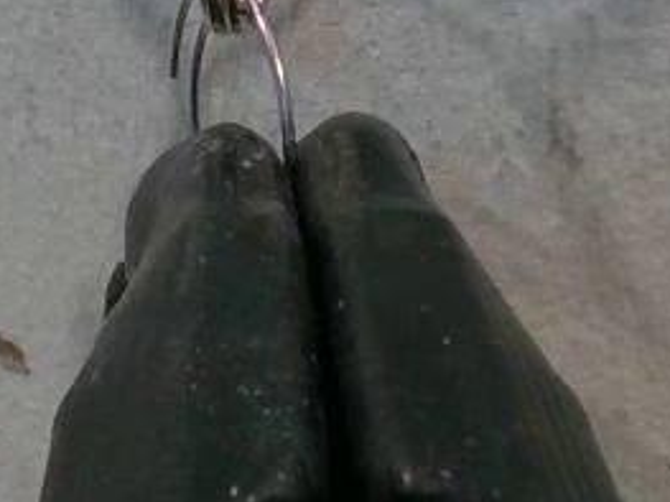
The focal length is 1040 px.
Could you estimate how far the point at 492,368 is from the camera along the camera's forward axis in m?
0.065

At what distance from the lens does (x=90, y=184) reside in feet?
0.474

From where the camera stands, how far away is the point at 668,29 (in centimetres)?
11.3

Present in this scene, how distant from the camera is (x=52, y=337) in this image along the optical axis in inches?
6.33

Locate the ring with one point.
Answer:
[238, 70]

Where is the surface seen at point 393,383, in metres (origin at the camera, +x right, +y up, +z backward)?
(0.003, -0.008, -0.065)

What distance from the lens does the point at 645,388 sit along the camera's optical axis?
132mm

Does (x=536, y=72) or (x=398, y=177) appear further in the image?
(x=536, y=72)

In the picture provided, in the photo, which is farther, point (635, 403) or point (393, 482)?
point (635, 403)

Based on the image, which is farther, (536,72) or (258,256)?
(536,72)

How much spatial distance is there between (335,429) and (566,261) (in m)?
0.068

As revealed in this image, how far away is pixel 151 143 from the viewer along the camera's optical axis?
0.138m

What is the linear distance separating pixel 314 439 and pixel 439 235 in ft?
0.069

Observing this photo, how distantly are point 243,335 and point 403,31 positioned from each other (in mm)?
65

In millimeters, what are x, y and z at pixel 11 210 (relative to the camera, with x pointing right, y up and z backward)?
(-49, 6, -152)

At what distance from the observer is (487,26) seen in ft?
0.388

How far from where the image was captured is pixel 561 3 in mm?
115

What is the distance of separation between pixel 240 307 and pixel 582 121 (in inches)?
2.55
